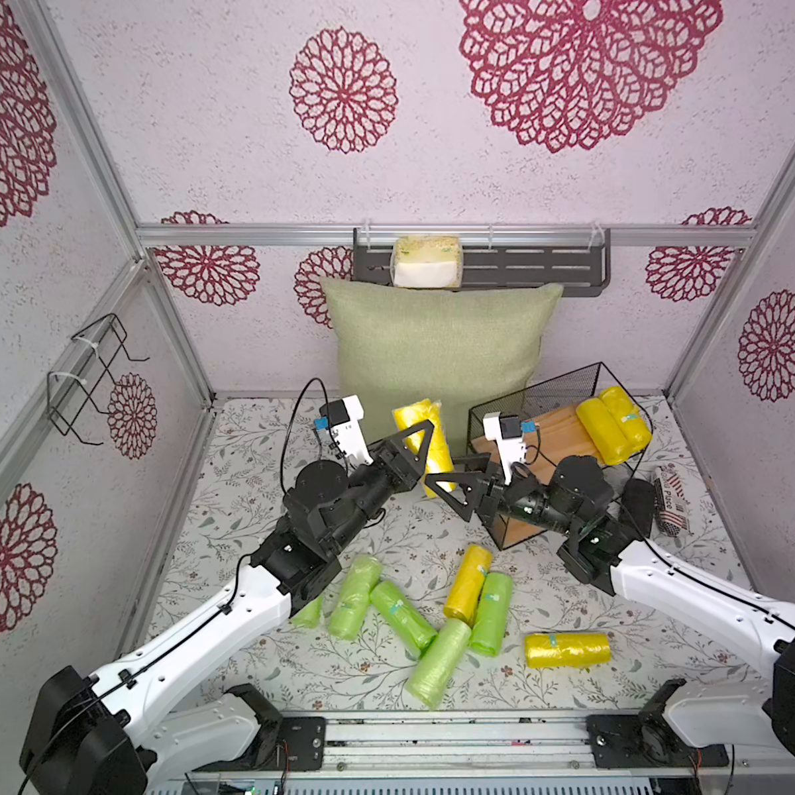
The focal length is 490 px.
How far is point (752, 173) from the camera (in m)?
0.875
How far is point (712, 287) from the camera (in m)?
1.060
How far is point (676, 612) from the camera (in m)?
0.532
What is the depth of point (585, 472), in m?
0.582
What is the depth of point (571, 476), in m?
0.577
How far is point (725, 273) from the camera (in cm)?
102.5
